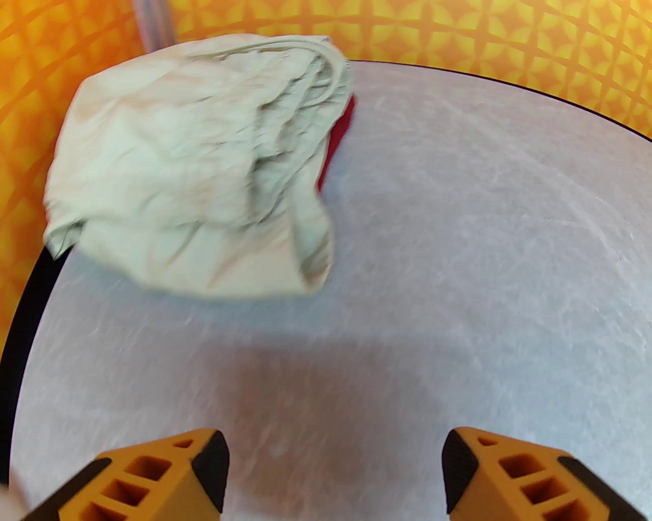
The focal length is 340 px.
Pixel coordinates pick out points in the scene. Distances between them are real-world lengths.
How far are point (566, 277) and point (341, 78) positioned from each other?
21.4cm

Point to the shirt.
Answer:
[334,138]

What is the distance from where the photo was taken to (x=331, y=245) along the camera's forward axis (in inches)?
8.10

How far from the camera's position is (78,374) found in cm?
16.8

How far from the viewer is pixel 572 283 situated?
19.0 centimetres

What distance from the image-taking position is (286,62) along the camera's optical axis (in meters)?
0.203

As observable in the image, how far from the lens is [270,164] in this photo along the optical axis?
7.49 inches

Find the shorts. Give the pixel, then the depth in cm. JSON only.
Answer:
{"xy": [188, 168], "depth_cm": 17.0}

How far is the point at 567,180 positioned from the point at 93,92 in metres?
0.431

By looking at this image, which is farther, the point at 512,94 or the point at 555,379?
the point at 512,94

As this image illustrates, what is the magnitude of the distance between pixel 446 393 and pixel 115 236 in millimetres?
215

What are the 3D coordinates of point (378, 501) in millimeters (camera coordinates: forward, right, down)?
(133, 25, 110)

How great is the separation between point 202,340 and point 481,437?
154mm

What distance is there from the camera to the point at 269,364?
0.174m

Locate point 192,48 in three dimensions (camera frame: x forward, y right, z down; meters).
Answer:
(0.253, -0.129, -0.216)

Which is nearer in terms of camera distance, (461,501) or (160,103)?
(461,501)

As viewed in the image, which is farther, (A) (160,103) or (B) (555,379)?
(A) (160,103)

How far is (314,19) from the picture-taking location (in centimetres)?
34.1

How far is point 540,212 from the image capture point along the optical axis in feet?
0.737
